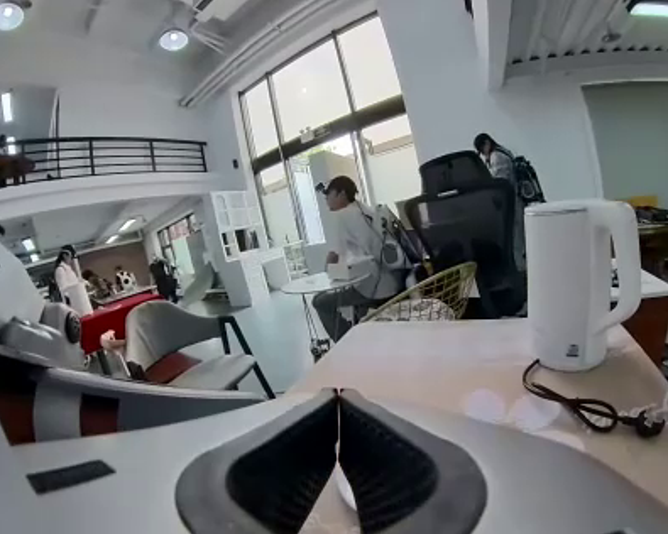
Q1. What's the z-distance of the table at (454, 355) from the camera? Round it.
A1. around 0.45 metres

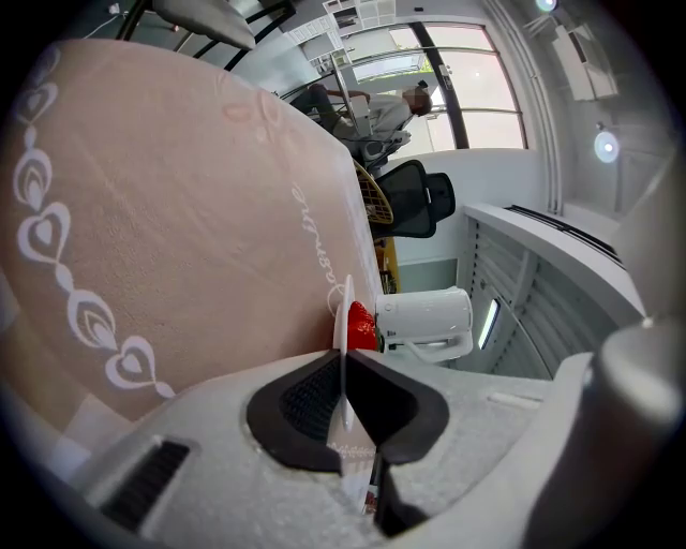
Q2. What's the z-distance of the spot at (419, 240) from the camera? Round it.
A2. around 3.58 metres

